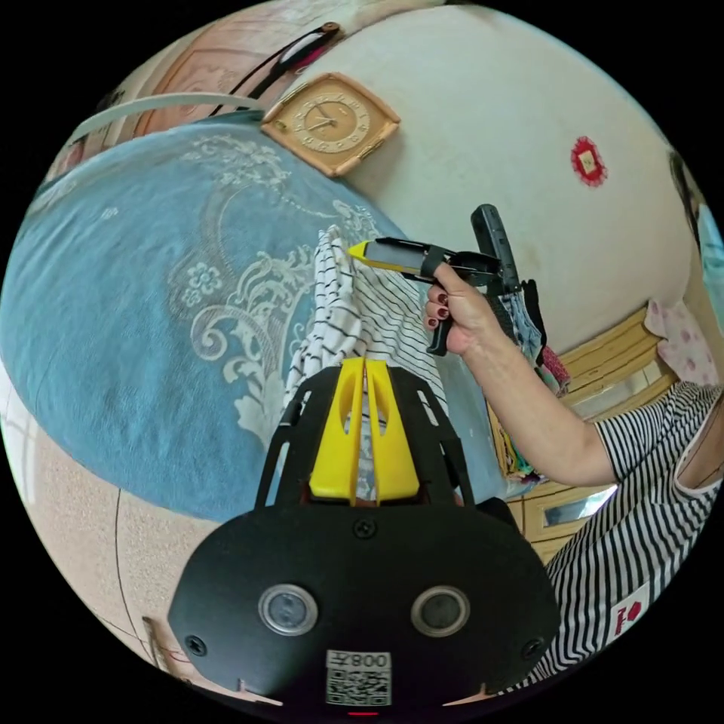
Prompt: Identify the one closer to the camera: the spot at <282, 389> or the spot at <418, 224>.
Response: the spot at <282, 389>

Prompt: The spot at <210, 245> — depth?
Response: about 0.194 m

Prompt: Camera distance of the spot at <276, 213>?
Response: about 0.306 m

Prompt: Along the viewing direction, how far away is the spot at <258, 261>?
Response: about 0.243 m

